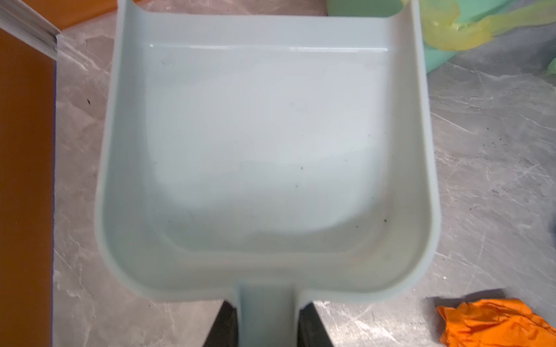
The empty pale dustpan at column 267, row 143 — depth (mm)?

Close to 102 mm.

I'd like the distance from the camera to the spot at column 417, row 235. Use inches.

The depth is 3.3 in.

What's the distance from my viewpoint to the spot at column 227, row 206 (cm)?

I'd say 9.9 cm.

